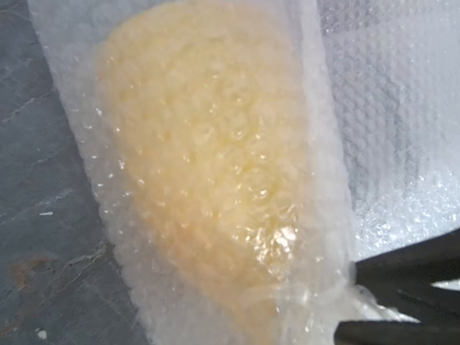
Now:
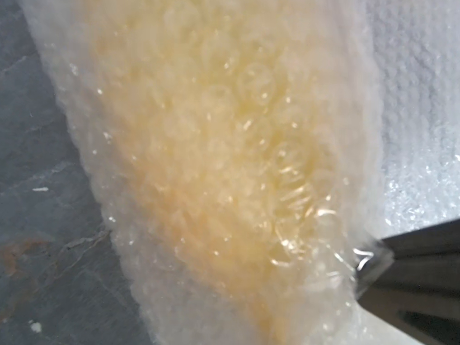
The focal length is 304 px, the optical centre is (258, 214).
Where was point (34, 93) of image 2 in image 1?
[41, 130]
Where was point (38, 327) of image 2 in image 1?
[43, 334]
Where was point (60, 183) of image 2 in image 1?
[63, 208]
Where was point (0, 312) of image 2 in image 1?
[11, 322]
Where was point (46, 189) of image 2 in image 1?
[51, 213]
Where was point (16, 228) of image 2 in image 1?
[25, 248]
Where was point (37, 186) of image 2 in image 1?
[43, 210]
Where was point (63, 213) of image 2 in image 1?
[66, 234]
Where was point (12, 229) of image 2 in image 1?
[22, 249]
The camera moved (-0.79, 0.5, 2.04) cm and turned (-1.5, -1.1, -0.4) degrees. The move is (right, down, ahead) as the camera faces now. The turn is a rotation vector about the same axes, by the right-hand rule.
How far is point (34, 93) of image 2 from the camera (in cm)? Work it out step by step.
In image 1: (41, 130)
Lens distortion: small, but non-square pixels can throw off triangulation
Depth ≈ 12.8 cm
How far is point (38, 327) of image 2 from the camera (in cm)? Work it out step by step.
In image 1: (43, 334)
Lens distortion: small, but non-square pixels can throw off triangulation
Depth ≈ 11.8 cm
